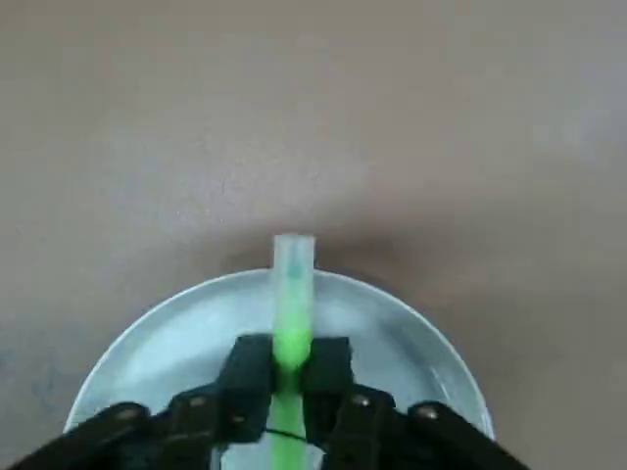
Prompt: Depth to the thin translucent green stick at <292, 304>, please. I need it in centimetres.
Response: Around 13.6cm.

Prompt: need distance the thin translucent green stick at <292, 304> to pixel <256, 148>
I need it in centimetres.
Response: Straight line: 7.8cm.

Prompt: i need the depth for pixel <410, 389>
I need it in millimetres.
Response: 175mm.

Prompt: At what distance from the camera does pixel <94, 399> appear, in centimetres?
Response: The camera is 15.6cm from pixel <94, 399>.

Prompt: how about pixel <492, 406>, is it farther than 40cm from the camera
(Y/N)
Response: N.

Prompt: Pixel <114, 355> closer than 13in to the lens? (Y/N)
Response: Y.

